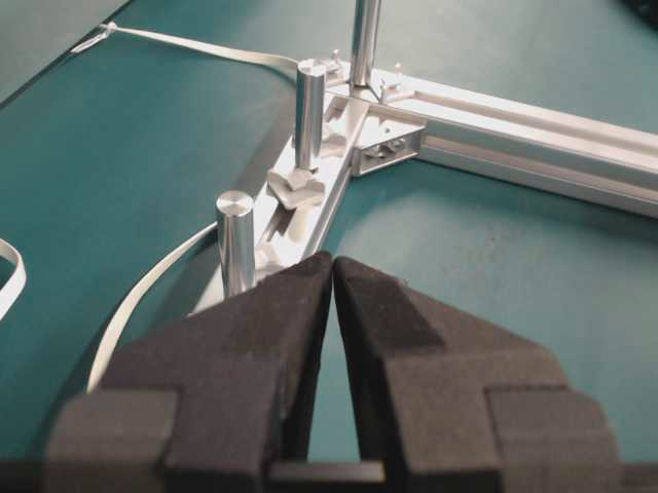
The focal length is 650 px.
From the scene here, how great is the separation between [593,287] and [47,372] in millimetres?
235

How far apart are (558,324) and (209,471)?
0.753 feet

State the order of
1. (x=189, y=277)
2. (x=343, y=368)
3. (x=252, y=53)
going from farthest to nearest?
(x=252, y=53) → (x=189, y=277) → (x=343, y=368)

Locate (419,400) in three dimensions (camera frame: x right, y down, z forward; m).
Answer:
(0.014, 0.021, 0.088)

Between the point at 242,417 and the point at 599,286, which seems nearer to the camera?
the point at 242,417

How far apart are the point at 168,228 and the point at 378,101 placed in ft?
0.401

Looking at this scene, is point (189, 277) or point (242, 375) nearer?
point (242, 375)

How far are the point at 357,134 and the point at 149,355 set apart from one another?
0.763ft

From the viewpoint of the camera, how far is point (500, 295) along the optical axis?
0.949ft

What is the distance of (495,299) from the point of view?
0.944 ft

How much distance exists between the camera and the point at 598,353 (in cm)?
27.3

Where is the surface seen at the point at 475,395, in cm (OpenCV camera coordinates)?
(2.1, 2.0, 8.6)

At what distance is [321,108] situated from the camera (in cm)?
26.9

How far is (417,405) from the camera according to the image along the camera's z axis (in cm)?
8.8

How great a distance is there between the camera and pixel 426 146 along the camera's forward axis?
0.335 metres

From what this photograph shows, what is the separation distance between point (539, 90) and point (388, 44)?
99mm

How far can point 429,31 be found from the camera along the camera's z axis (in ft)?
1.425

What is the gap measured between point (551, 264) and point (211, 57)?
0.229m

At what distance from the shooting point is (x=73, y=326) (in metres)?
0.260

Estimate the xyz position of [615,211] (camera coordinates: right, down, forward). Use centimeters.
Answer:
(15.1, -1.6, 33.1)

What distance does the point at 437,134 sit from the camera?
0.332 meters

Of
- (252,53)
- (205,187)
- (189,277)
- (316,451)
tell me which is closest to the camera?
(316,451)

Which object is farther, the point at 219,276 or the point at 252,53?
the point at 252,53
